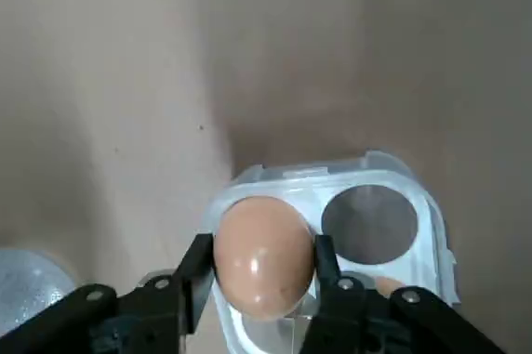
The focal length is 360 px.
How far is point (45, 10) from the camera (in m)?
0.18
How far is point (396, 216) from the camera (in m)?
0.17
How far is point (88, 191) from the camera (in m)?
0.20
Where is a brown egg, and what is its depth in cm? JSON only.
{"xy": [262, 256], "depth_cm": 13.1}
